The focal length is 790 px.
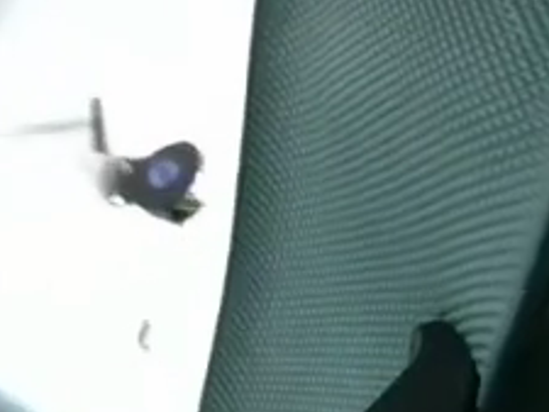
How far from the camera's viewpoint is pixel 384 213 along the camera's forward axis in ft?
0.420

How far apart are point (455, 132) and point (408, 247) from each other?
20 millimetres

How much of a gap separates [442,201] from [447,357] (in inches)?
1.11

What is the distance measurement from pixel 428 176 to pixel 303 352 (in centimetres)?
4.8

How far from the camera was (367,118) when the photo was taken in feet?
0.441

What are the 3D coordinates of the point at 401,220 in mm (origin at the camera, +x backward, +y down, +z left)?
(-123, 2, -20)

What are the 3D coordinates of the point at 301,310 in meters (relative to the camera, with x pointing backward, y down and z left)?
(-0.151, 0.020, -0.005)

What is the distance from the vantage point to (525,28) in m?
0.099

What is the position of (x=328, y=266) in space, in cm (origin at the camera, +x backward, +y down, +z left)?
(-14.4, 1.1, -1.0)

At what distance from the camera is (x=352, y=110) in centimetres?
13.9

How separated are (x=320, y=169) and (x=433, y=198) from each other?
3.7 cm

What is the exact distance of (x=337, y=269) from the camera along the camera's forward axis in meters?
0.141

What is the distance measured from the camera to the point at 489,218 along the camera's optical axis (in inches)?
4.01

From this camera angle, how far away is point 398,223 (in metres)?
0.124

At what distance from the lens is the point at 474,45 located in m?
0.109

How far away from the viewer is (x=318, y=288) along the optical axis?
0.478 feet
